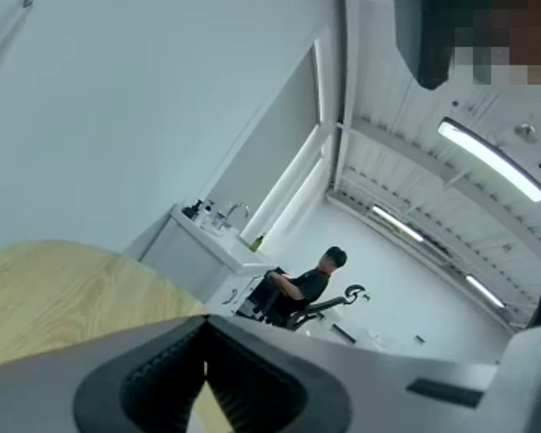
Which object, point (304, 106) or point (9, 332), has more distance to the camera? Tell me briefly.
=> Point (304, 106) is further away.
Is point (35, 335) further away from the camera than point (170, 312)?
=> no
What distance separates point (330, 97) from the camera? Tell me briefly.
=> Close to 203 centimetres.
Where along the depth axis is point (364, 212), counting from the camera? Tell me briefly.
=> Maybe 421 centimetres.
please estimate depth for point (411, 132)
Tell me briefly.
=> 222 centimetres or so.
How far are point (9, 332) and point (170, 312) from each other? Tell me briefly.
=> The distance is about 29 centimetres.
